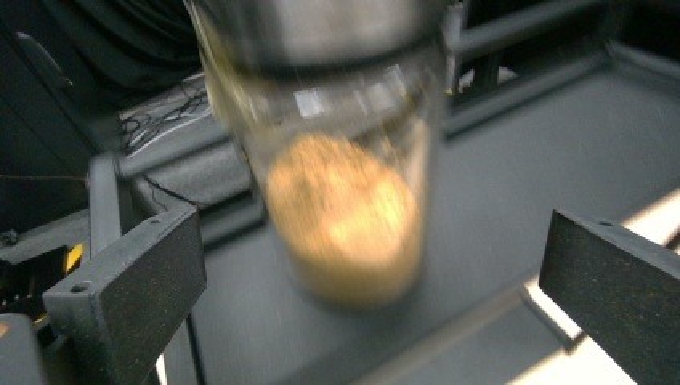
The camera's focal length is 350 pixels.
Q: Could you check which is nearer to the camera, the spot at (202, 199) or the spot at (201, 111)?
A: The spot at (202, 199).
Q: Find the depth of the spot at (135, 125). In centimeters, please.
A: 199 cm.
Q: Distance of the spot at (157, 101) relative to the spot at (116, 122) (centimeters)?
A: 29 cm.
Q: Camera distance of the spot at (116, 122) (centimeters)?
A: 189 cm.
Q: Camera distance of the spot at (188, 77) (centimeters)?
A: 209 cm.
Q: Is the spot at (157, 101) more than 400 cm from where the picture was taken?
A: No.
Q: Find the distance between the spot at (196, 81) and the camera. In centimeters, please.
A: 212 cm.
